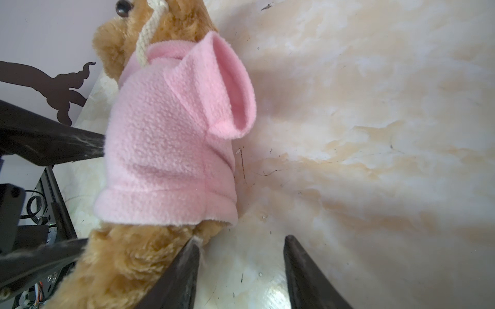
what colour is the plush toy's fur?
orange-brown
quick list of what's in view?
plush toy in a shirt, marbled surface, dark gripper parts, some cables
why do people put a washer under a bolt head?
It spreads the clamping load and protects the surface from damage.
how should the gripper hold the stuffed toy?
Grip it gently around the body, since it's soft and will squash, and avoid snagging its clothing.
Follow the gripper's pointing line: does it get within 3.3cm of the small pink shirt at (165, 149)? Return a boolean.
false
